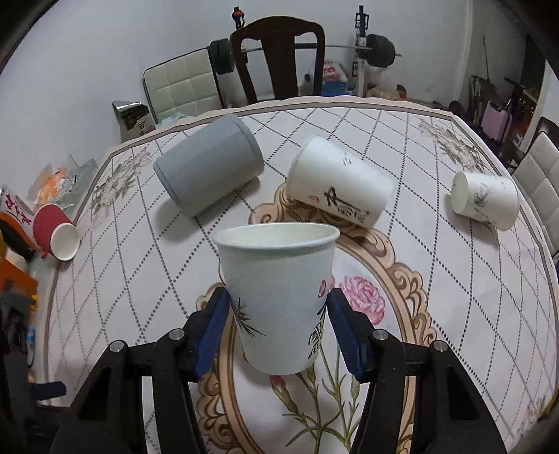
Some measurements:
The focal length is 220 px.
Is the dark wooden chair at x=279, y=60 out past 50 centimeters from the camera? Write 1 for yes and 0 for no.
1
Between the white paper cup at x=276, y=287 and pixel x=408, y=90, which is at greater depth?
pixel x=408, y=90
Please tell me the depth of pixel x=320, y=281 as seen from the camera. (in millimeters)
99 millimeters
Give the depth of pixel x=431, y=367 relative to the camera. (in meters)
0.051 meters
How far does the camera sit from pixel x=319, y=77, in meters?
0.802 meters
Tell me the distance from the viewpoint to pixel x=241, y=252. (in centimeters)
9.2 centimeters
